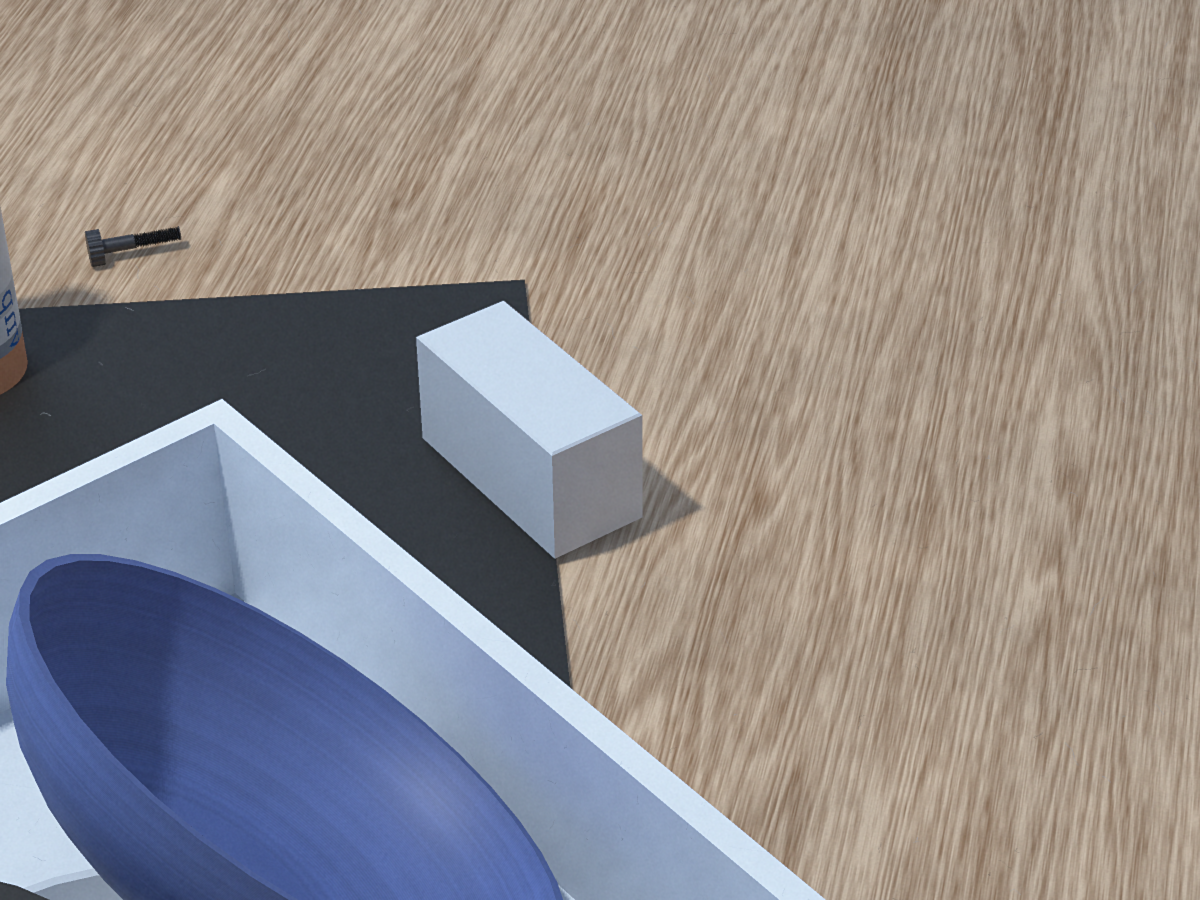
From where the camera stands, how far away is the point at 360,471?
3.183 feet

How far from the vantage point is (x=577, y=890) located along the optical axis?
80.1cm

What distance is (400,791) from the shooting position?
0.798m

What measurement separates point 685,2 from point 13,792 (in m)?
0.551

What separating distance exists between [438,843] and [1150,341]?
0.386 m

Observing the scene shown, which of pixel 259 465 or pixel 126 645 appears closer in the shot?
pixel 126 645

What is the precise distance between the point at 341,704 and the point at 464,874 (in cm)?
6.6

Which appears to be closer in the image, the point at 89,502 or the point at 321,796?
the point at 321,796

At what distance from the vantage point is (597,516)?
0.932 m

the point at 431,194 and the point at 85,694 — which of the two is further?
the point at 431,194

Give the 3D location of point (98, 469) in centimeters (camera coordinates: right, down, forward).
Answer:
(-15.7, 0.6, 85.2)

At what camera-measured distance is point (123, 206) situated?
43.78 inches

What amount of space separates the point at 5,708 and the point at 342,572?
124 mm

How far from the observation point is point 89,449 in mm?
982

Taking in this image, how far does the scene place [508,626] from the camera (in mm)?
905

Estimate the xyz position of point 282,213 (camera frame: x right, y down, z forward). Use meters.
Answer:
(-0.129, -0.096, 1.107)

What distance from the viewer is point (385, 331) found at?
103.7 cm
